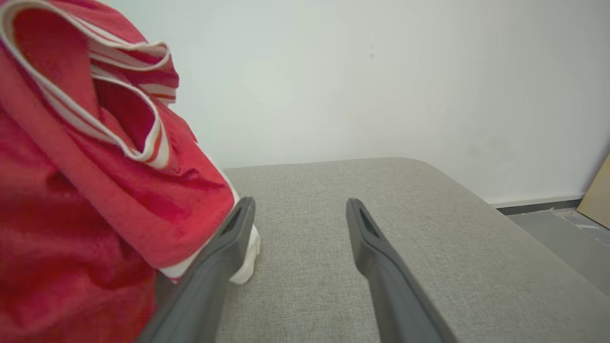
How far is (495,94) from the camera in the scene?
2.065 feet

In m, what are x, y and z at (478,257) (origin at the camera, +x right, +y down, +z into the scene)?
(0.184, 0.091, 0.242)

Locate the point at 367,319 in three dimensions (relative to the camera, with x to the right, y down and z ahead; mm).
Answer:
(51, 120, 186)

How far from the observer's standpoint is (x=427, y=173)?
0.42m

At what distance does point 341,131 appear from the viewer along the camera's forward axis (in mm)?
624

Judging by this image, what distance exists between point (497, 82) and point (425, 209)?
1.803ft

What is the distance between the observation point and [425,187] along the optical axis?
0.37m

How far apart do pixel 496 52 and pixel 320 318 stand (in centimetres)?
75.0

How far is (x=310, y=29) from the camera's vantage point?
513 mm

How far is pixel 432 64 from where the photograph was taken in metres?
0.58

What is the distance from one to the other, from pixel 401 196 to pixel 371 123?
0.33 metres

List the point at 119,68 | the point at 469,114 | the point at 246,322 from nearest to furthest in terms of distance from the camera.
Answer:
the point at 119,68
the point at 246,322
the point at 469,114

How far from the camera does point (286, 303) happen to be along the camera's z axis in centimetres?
19.7

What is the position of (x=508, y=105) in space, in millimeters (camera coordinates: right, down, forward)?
(582, -186, 648)

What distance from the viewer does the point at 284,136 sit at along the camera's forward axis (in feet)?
2.02

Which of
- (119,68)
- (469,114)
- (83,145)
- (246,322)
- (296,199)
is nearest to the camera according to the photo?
(83,145)

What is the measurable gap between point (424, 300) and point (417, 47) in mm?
638

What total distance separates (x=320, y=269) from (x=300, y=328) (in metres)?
0.06

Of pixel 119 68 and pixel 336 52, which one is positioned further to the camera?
pixel 336 52

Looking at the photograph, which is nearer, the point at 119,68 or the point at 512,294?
the point at 119,68

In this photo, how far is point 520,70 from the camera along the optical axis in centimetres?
60.7

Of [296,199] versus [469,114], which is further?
[469,114]

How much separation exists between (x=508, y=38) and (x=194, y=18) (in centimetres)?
74.9
